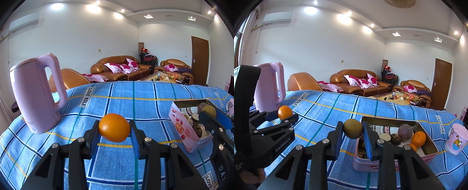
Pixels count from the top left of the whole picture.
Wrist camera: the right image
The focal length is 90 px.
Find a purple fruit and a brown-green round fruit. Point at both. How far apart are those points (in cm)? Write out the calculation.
Purple fruit: pixel (405, 132), depth ≈ 20.2 cm
Brown-green round fruit: pixel (352, 129), depth ≈ 10.6 cm
Difference in the image plane ≈ 15.3 cm
Depth difference = 20.2 − 10.6 = 9.6 cm
Straight-line distance = √(difference in the image plane² + depth difference²) = √(15.3² + 9.6²) = 18.1 cm
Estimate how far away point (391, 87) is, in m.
3.212
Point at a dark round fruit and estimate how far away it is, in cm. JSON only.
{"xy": [395, 139], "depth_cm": 19.3}
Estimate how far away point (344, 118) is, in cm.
30.1
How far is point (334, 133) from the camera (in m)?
0.091
